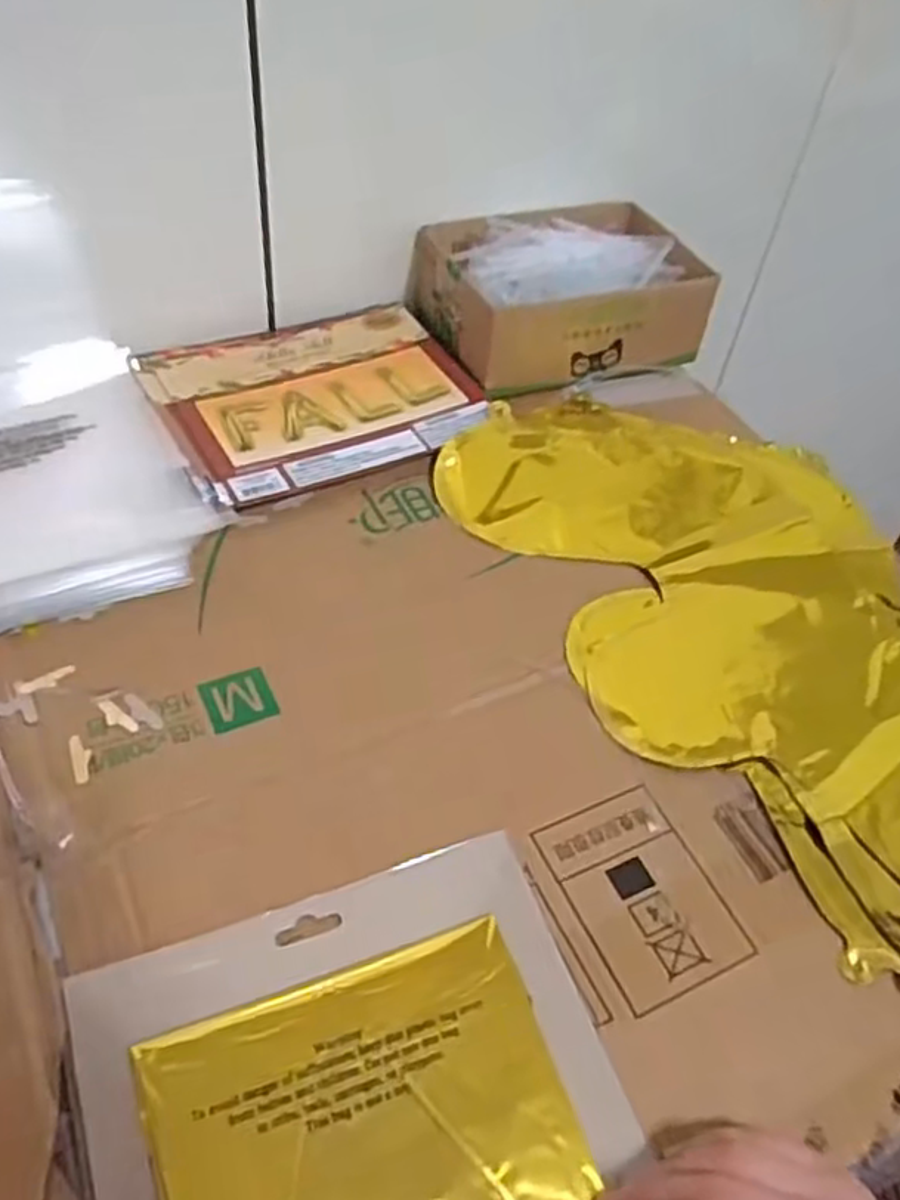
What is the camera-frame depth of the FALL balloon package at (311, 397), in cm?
62.7
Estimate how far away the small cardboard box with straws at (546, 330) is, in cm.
68.5
